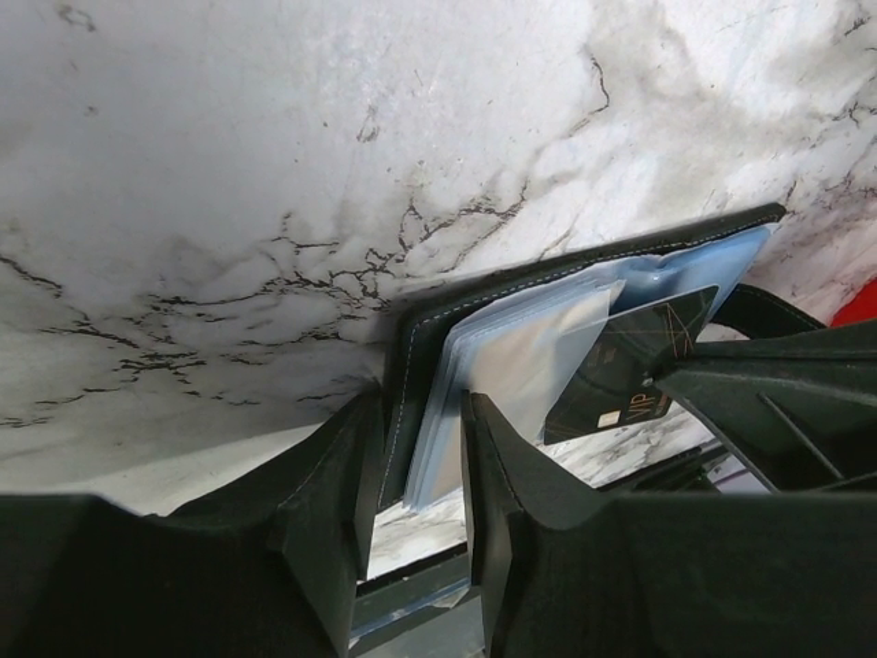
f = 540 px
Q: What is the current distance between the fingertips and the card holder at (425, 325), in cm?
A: 3.2cm
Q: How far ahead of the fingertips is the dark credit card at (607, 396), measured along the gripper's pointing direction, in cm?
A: 3.1cm
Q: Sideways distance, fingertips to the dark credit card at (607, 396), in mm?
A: Right: 69mm
